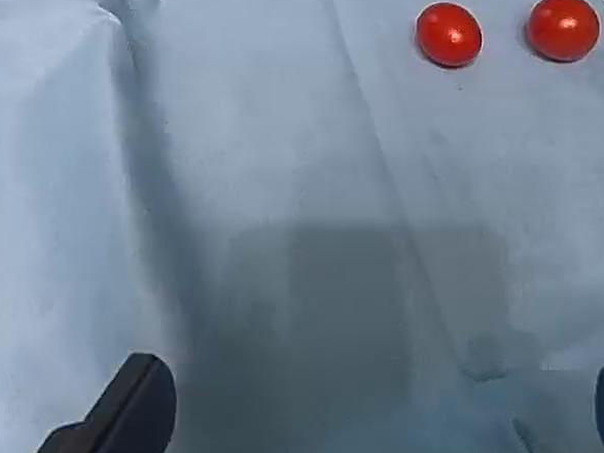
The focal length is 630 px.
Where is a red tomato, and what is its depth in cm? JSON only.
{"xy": [565, 27], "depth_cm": 26.1}
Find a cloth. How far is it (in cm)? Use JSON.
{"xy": [96, 88], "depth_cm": 20.7}
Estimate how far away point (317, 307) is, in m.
0.198
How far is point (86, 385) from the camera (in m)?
0.171
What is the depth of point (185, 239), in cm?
20.0
